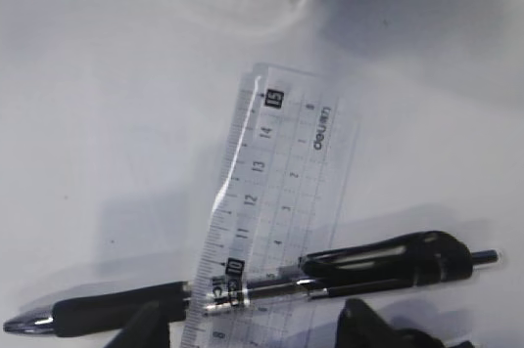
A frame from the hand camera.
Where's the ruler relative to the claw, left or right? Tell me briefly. right
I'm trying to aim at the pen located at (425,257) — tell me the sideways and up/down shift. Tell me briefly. Roughly 2.1 in to the right and 0.1 in up.
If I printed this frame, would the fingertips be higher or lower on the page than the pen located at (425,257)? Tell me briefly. The fingertips are lower in the frame.
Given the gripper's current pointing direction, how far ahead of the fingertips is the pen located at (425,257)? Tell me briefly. 0.9 in more.
